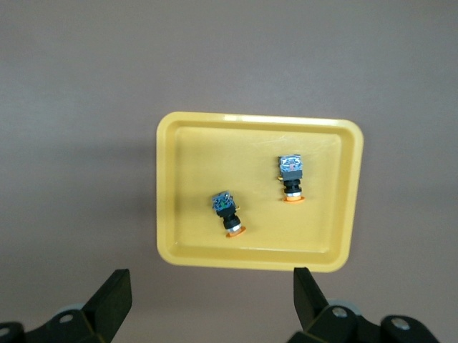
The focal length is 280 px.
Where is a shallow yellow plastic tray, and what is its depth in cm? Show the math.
Location: (168, 214)
Opposite edges: (156, 187), (355, 197)
Size in the image = √((355 − 156)² + (197 − 187)²) = 199 px
Physical size ≈ 33.5 cm
Distance from the camera = focal length × physical size ÷ size in the image = 280 × 33.5 ÷ 199 = 47.1 cm
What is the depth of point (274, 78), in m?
0.451
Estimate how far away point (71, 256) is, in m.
0.516
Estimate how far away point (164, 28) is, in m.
0.442
